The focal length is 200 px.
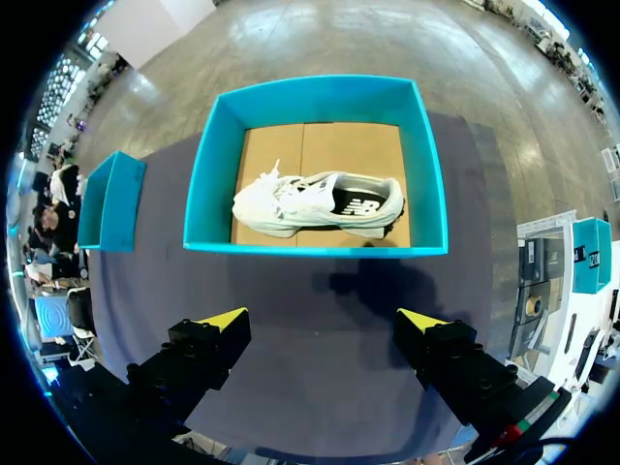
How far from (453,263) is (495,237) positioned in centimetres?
13.9

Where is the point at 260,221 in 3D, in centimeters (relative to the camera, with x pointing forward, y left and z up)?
(31.8, 10.3, 2.7)

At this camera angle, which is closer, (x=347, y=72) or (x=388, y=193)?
(x=388, y=193)

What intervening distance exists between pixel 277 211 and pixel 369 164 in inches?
8.34

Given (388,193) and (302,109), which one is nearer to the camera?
(388,193)

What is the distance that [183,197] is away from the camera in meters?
0.42

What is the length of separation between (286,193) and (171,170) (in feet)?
1.41

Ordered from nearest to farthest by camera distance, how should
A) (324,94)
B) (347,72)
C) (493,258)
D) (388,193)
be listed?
(388,193) → (324,94) → (493,258) → (347,72)

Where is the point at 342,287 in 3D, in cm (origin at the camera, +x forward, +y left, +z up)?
(36.5, -3.4, -9.0)

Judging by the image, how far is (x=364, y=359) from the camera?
0.34m

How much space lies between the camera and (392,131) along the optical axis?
382mm

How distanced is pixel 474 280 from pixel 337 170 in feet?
1.21

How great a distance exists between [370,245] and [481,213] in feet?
0.90

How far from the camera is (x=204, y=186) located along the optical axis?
29.7 cm

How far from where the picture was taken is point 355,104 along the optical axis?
33.3 centimetres

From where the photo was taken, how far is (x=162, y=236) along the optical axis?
421 mm

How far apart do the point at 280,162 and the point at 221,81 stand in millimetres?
2060

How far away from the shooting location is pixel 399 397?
1.065 ft

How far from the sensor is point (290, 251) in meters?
0.24

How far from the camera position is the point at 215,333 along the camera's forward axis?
0.07 metres

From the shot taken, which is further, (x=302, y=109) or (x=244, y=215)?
(x=302, y=109)

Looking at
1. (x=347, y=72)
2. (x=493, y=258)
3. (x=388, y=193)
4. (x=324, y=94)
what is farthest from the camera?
(x=347, y=72)

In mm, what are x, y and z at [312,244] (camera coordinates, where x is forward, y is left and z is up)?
(378, 21, -12)
